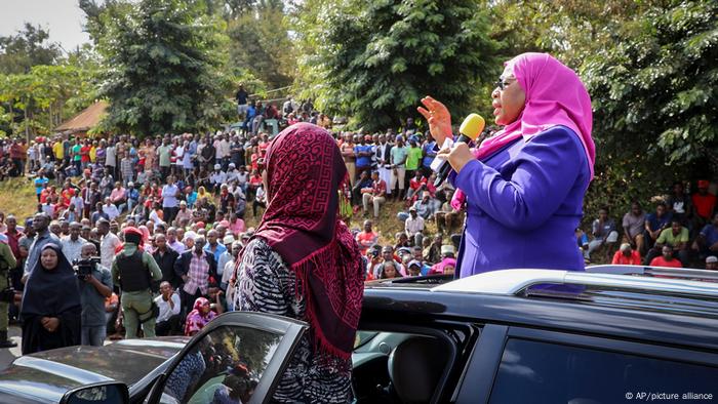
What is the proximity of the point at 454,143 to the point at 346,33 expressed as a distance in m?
17.6

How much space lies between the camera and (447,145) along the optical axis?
2.85 meters

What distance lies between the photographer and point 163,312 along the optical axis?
10.5 meters

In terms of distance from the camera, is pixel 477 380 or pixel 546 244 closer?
pixel 477 380

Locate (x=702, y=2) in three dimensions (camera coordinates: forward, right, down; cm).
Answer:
(1139, 543, -316)

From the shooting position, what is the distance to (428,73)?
19453 millimetres

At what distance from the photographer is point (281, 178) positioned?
2432mm

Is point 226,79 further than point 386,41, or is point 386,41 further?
point 226,79

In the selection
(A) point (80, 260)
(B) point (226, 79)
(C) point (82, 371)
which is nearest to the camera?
(C) point (82, 371)

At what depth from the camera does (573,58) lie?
1351cm

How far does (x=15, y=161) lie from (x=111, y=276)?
73.0ft

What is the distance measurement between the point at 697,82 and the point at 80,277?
30.8 ft

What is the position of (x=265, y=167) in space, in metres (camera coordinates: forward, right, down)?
(2.53, -0.33, -0.12)

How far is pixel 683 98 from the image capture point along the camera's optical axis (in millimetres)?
10930

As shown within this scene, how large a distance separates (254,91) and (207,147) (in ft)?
40.2

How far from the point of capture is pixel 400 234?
44.7ft

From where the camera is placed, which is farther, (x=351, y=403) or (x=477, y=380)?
(x=351, y=403)

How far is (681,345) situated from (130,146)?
23822mm

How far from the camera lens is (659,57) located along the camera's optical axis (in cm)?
1179

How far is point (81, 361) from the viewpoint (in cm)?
324

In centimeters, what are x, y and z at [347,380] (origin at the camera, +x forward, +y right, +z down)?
(244, -4, 61)

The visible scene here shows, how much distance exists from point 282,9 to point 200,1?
27.3m

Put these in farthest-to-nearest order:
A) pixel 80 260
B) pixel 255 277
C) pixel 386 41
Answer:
pixel 386 41 > pixel 80 260 > pixel 255 277
